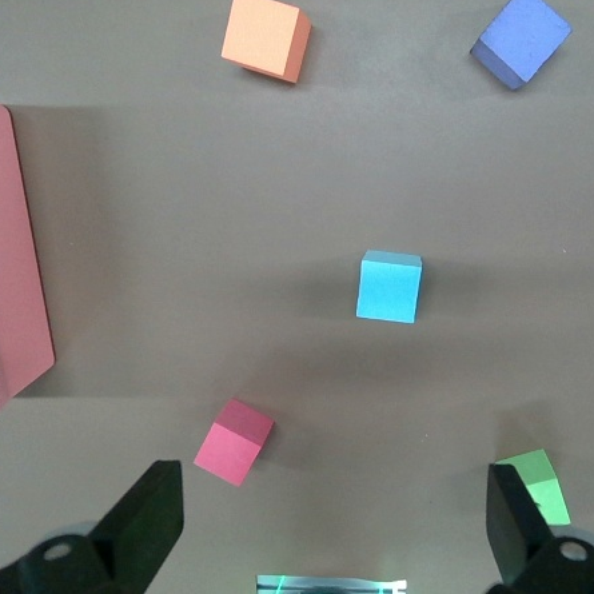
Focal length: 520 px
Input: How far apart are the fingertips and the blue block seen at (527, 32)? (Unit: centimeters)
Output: roughly 43 cm
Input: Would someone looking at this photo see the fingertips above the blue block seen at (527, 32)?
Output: no
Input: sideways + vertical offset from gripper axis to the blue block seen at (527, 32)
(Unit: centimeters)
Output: 15 cm to the right; 25 cm up
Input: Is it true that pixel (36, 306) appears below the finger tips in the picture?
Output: no
